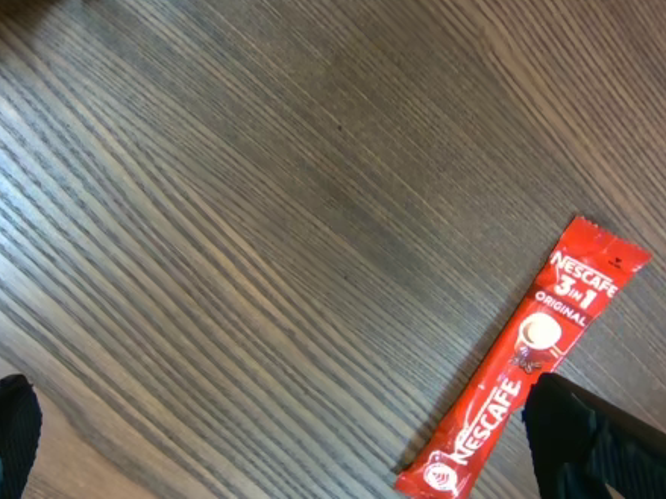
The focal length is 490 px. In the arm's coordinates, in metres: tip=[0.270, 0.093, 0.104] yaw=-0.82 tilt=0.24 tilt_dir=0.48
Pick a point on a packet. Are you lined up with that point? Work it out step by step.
Packet: pixel (595, 261)
Spot straight below the gripper: (265, 244)
Error right in the image ~ 0.145 m
Error up in the image ~ -0.006 m
Image right, in the arm's axes = (cos(yaw), sin(yaw)) = (cos(-0.82), sin(-0.82)) = (0.682, -0.731)
Image up, in the arm's axes = (-sin(yaw), cos(yaw)) = (0.731, 0.682)
Move = error right * image right + error up * image up = 0.145 * (0.682, -0.731) + (-0.006) * (0.731, 0.682) = (0.095, -0.110) m
Goal = tip + move = (0.270, 0.093) + (0.095, -0.110) = (0.365, -0.017) m
Length of the move = sqrt(0.095**2 + (-0.110)**2) = 0.145 m
Lined up (within 0.02 m)? 0.145 >= 0.02, so no
